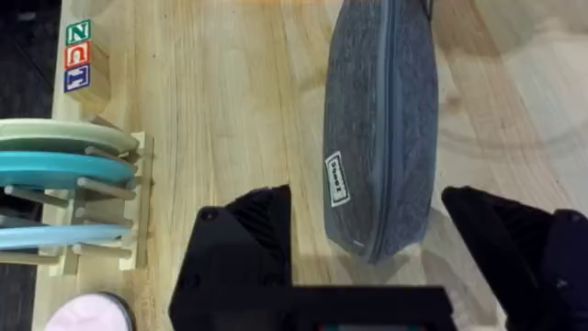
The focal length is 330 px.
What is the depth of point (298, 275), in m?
0.267
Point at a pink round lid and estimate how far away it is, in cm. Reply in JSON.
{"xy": [95, 313], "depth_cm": 27.2}
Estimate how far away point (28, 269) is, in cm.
128.8
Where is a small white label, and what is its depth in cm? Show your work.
Pixel: (337, 182)
Opposite edges: (334, 154), (341, 204)
Size in the image = √((341 − 334)² + (204 − 154)²) = 50 px
True size ≈ 3.6 cm
Depth = focal length × true size / size in the image = 330 × 3.6 / 50 = 23.8 cm
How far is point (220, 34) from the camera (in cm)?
36.0
